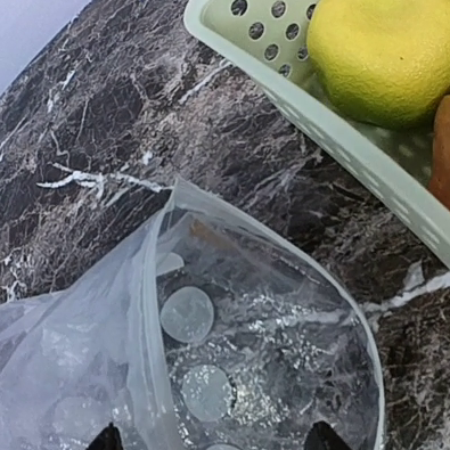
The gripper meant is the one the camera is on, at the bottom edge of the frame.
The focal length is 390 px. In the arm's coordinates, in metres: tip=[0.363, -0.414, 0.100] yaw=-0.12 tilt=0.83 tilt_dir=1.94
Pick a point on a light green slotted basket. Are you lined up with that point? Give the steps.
Light green slotted basket: at (251, 11)
Where the gripper would land, going straight down: (300, 401)
Offset right in the picture ≈ 0.013 m (as if seen from straight overhead; perspective puts the point's pixel left of the landing spot)
Offset up in the picture ≈ 0.155 m
Picture right, in the arm's axes = (cos(yaw), sin(yaw)) = (cos(-0.12), sin(-0.12)) = (0.993, -0.120)
Picture up, in the arm's axes = (-sin(yaw), cos(yaw)) = (0.120, 0.993)
Move = offset right × picture right + offset up × picture up = 0.013 × (0.993, -0.120) + 0.155 × (0.120, 0.993) = (0.032, 0.152) m
New position = tip + move = (0.363, -0.414) + (0.032, 0.152) = (0.395, -0.262) m
Length of the move = √(0.032² + 0.152²) = 0.155 m
Lined up (within 0.02 m)? 0.155 ≥ 0.02, so no
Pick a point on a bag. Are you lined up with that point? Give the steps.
Bag: at (263, 353)
Where the gripper would land, going straight down: (300, 401)
Offset right in the picture ≈ -0.017 m
Offset up in the picture ≈ 0.023 m
Picture right, in the arm's axes = (cos(yaw), sin(yaw)) = (cos(-0.12), sin(-0.12)) = (0.993, -0.120)
Picture up, in the arm's axes = (-sin(yaw), cos(yaw)) = (0.120, 0.993)
Move = offset right × picture right + offset up × picture up = -0.017 × (0.993, -0.120) + 0.023 × (0.120, 0.993) = (-0.014, 0.025) m
New position = tip + move = (0.363, -0.414) + (-0.014, 0.025) = (0.349, -0.389) m
Length of the move = √((-0.014)² + 0.025²) = 0.029 m
Lined up (within 0.02 m)? 0.029 ≥ 0.02, so no
